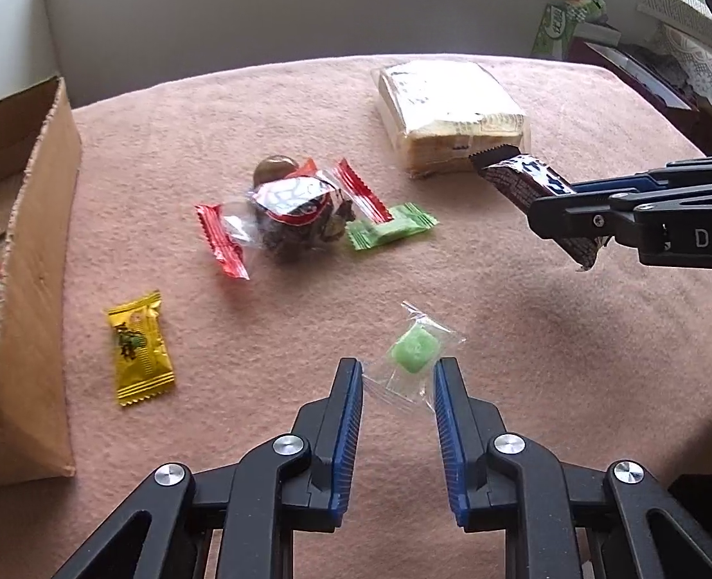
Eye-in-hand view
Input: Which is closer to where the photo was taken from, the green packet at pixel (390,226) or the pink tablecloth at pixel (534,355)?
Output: the pink tablecloth
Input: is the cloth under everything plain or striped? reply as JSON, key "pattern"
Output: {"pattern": "plain"}
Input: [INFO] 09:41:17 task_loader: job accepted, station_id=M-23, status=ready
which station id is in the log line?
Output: M-23
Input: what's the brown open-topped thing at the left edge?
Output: It's a cardboard box.
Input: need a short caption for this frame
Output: Robot grippers picking up wrapped sweets
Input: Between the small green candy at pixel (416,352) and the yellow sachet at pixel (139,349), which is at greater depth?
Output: the yellow sachet
